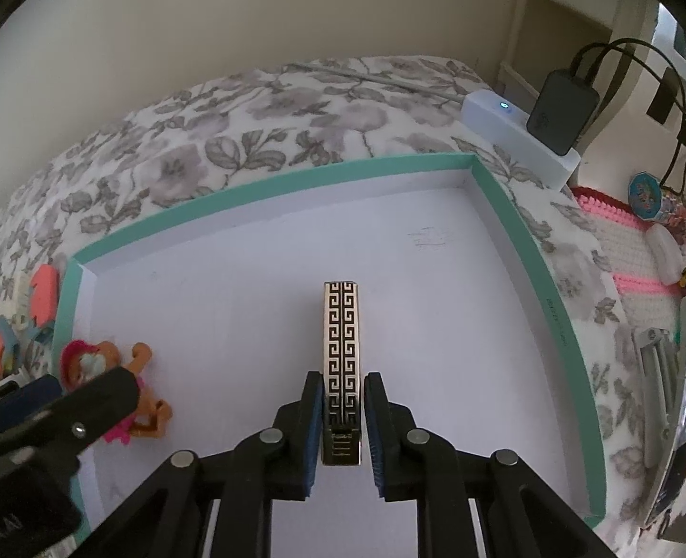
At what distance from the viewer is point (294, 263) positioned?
6.38 inches

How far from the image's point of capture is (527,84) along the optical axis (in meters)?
0.288

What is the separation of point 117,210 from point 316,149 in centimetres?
18.5

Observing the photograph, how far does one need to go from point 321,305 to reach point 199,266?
81 mm

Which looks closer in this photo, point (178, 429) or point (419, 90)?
point (178, 429)

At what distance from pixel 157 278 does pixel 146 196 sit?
9.5 centimetres

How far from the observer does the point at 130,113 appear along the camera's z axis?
30.2 cm

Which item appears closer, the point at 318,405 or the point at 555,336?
the point at 318,405

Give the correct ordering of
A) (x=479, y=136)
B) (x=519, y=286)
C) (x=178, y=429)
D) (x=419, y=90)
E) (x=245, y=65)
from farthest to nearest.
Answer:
1. (x=245, y=65)
2. (x=419, y=90)
3. (x=479, y=136)
4. (x=519, y=286)
5. (x=178, y=429)

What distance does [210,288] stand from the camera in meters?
0.157

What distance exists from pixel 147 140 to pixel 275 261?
0.830 ft

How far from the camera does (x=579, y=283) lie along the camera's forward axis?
0.155m

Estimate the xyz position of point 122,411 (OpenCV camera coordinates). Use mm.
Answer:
(-84, 48, 79)

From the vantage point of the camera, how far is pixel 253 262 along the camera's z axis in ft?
0.536

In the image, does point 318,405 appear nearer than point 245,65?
Yes

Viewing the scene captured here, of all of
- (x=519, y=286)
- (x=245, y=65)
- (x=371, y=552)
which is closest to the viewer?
(x=371, y=552)

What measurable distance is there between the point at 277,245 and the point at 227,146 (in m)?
0.120

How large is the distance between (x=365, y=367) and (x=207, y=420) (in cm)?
8.5

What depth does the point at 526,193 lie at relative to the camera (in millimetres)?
192

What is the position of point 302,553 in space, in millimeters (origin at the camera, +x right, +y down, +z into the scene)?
(-19, 129, 92)

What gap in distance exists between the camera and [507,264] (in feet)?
0.506

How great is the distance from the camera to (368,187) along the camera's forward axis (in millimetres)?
175

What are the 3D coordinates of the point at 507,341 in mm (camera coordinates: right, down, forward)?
(89, 32, 138)
